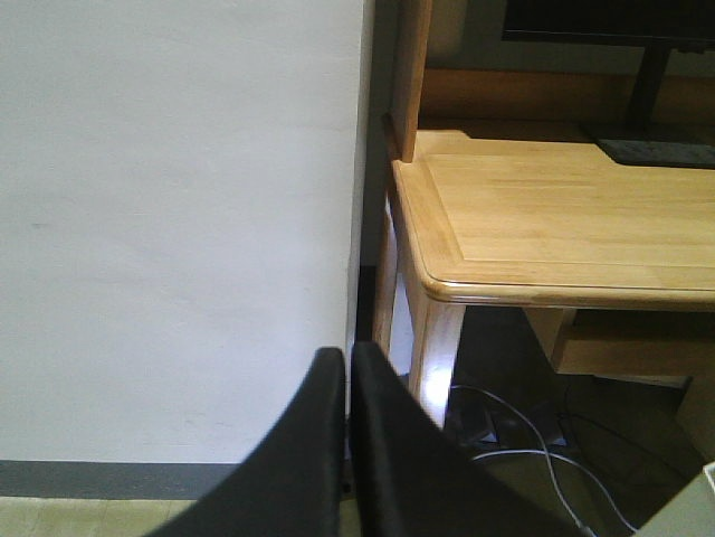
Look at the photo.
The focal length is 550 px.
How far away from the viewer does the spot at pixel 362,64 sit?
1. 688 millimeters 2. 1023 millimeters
1
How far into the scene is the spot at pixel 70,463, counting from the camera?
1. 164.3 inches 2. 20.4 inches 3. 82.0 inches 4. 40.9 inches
4
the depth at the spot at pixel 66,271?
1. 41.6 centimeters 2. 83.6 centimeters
2
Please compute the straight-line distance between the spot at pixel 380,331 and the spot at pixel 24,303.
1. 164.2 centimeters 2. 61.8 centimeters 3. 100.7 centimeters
2
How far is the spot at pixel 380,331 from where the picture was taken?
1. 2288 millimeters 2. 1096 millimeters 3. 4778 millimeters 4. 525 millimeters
2
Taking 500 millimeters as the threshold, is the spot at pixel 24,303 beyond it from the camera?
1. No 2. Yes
2
